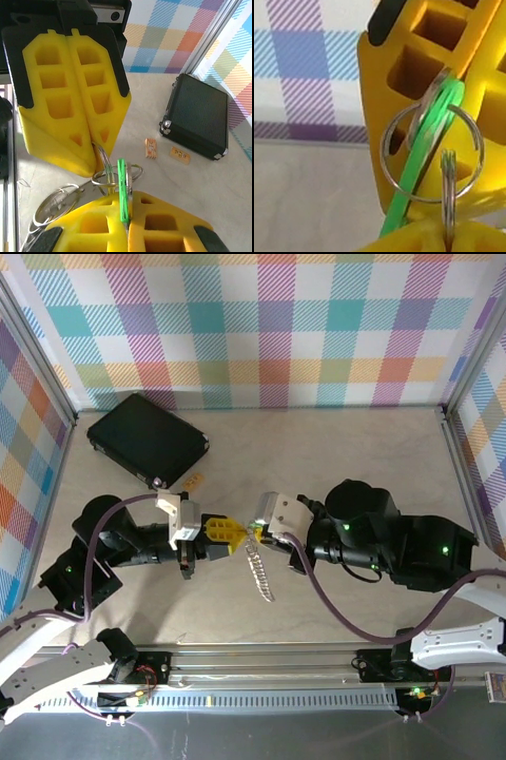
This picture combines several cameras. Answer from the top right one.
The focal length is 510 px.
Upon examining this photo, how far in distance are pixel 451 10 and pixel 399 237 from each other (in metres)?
0.051

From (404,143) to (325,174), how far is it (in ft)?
2.212

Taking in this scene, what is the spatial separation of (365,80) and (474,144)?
0.092 ft

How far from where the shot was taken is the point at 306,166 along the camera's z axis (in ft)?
2.602

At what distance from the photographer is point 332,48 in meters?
0.827

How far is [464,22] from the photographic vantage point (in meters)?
0.108

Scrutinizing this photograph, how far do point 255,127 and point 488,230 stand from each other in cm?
90.1

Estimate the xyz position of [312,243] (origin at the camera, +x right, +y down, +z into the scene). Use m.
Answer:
(-0.080, 0.142, 0.657)

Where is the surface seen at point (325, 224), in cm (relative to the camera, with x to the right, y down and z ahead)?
(-6.7, 12.4, 68.3)

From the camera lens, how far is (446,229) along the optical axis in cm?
8.7

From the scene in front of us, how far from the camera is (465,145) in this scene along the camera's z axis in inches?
4.11

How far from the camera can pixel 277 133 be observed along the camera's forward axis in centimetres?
94.8

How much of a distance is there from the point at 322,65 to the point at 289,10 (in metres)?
0.103

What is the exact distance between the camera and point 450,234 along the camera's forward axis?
0.085 metres

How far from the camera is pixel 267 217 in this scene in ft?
2.313

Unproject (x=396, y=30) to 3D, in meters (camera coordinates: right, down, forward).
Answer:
(0.004, -0.021, 0.111)

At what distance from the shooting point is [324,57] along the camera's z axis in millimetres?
840

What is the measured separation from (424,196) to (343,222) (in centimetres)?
59.0
